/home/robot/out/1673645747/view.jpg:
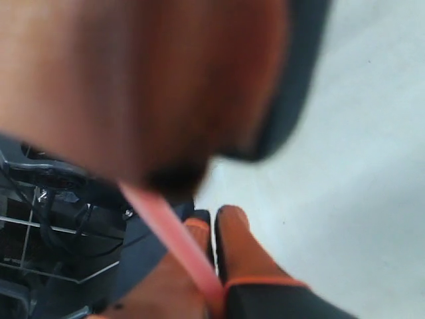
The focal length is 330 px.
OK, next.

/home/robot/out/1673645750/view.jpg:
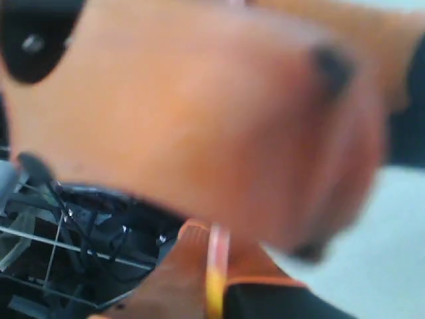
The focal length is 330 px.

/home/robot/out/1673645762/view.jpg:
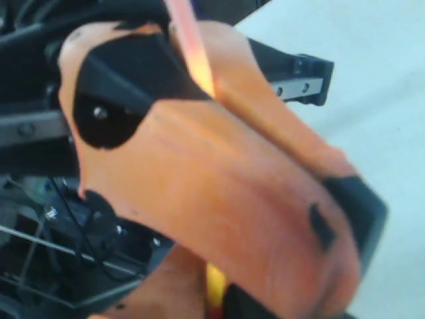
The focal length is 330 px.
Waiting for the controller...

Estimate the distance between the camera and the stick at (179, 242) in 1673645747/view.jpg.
About 0.075 m
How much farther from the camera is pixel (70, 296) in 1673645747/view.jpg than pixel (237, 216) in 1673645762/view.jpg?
1.645 m
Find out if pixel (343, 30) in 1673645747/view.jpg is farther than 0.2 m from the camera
Yes
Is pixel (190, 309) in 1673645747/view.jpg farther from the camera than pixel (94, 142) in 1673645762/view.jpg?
No
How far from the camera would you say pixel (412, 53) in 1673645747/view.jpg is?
About 0.312 m
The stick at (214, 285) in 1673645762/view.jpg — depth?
About 0.072 m
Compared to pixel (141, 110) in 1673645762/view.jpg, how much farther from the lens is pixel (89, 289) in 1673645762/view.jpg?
About 1.699 m
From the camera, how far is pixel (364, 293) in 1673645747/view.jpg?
About 0.255 m
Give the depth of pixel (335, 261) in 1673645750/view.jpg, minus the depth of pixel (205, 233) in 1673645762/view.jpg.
0.240 m
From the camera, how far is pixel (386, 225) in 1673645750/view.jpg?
About 0.300 m
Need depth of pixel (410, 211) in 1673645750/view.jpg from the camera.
About 0.293 m
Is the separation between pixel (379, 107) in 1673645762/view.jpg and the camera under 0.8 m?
Yes
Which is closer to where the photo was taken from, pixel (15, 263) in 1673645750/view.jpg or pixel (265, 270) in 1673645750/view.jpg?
Pixel (265, 270) in 1673645750/view.jpg
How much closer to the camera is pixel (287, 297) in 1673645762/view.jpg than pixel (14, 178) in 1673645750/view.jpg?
1.291 m
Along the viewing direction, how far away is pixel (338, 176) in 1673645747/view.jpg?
About 0.305 m
